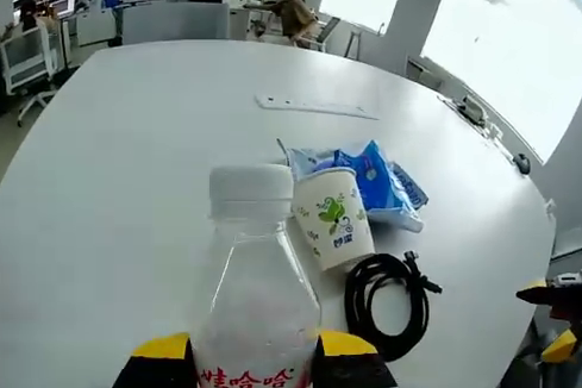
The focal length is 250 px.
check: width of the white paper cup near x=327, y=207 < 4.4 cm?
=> no
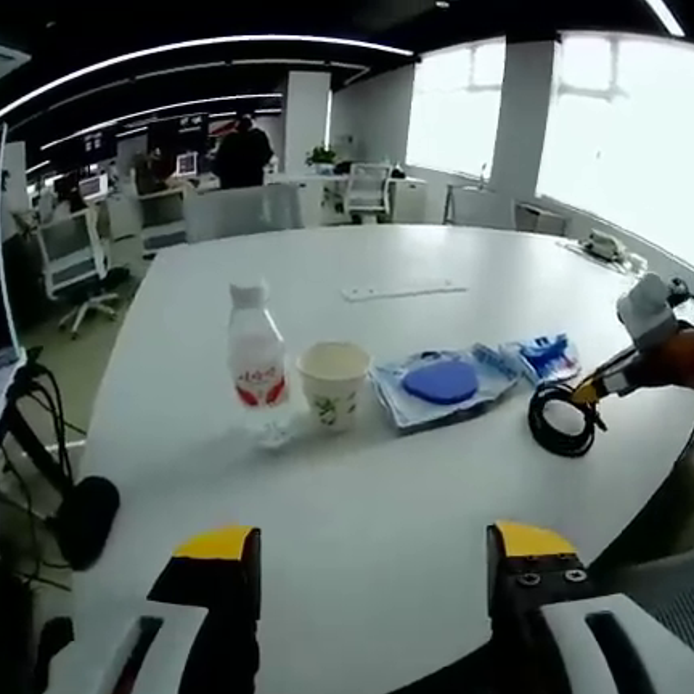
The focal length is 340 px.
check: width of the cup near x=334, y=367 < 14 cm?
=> yes
